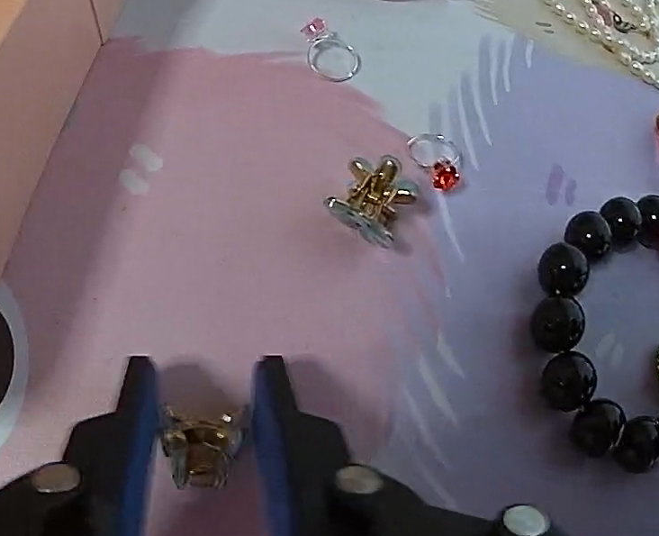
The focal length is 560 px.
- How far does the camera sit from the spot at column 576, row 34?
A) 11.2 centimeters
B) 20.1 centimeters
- B
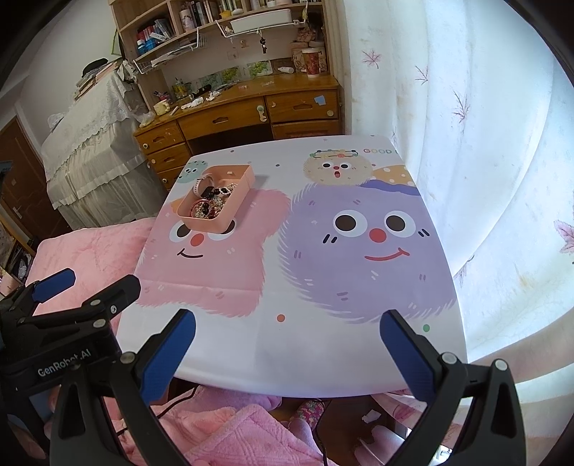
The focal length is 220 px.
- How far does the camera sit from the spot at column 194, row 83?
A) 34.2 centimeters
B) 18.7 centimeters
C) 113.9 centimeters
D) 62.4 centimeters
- C
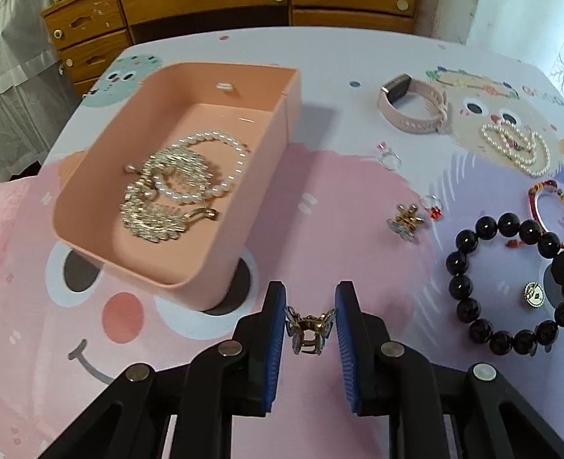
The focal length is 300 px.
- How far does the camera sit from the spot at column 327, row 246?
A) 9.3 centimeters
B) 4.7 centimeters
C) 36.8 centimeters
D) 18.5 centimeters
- D
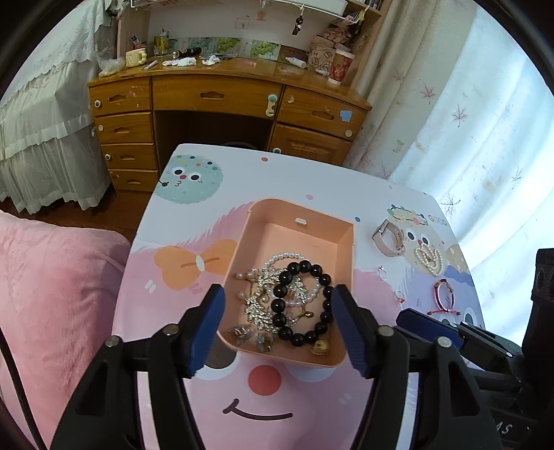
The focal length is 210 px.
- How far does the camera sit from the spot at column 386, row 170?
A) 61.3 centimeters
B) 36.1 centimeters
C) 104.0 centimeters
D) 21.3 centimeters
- A
